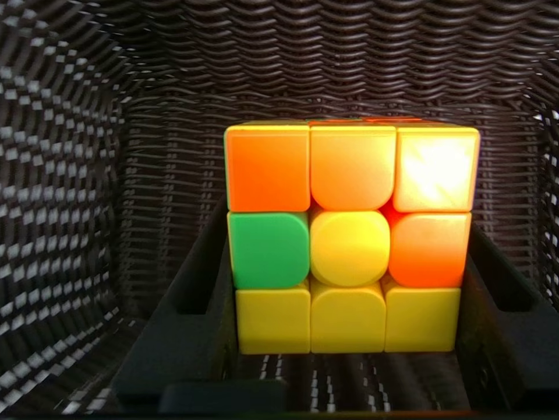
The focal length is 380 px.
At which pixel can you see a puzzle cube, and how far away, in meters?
[348,233], 0.092 meters

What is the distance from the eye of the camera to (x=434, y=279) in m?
0.094

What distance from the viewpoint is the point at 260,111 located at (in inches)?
8.07

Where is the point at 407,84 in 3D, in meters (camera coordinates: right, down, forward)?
(0.066, -0.064, 0.188)

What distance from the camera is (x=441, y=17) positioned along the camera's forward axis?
0.485 feet

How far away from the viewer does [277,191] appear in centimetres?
9.0

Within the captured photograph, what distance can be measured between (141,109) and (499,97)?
0.193m

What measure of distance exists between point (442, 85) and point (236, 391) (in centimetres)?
18.2

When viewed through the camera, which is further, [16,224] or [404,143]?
[16,224]

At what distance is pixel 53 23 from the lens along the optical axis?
0.523ft

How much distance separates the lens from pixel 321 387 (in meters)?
0.148

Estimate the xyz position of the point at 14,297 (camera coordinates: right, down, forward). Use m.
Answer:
(-0.104, 0.034, 0.154)

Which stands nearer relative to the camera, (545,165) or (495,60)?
(495,60)

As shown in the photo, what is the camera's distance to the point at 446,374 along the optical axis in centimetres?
15.6

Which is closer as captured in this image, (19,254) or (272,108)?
(19,254)

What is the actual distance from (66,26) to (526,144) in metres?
0.230

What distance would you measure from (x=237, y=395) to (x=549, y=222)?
19.7cm

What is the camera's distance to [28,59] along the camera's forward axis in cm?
15.8
